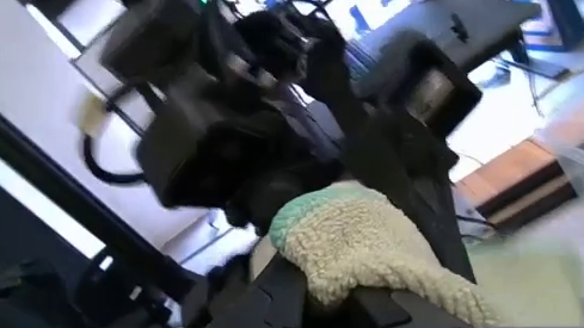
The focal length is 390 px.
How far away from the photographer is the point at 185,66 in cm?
20.2

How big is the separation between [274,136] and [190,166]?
41 millimetres

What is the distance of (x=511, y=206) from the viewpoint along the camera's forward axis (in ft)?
2.048

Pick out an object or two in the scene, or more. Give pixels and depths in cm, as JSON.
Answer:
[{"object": "sage towel", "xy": [362, 255], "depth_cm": 8.1}]

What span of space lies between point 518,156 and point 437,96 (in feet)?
1.979

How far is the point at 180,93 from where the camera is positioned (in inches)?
6.74

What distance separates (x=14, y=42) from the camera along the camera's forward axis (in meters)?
3.010

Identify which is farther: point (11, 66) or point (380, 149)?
point (11, 66)

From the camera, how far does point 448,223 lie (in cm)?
15.8

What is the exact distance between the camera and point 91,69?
9.846ft

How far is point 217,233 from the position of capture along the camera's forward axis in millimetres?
3359

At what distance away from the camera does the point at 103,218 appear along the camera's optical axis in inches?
20.16

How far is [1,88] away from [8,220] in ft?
5.811

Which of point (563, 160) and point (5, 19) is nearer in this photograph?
point (563, 160)

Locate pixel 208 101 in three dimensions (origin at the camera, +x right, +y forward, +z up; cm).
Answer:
(-3.7, 17.1, 2.7)

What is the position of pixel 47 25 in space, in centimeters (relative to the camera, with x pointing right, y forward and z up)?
(-194.8, 306.1, 110.0)

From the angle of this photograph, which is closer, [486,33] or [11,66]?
[486,33]

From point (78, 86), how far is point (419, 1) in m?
2.925
